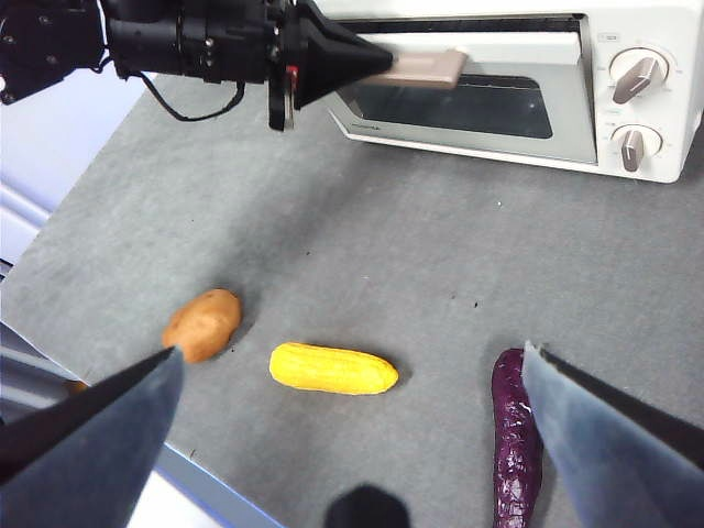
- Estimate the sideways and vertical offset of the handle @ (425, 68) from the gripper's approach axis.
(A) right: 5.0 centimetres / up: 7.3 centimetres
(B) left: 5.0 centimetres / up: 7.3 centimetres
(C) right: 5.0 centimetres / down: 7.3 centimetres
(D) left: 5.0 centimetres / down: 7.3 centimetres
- A
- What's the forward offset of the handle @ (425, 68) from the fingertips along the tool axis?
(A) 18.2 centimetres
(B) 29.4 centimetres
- B
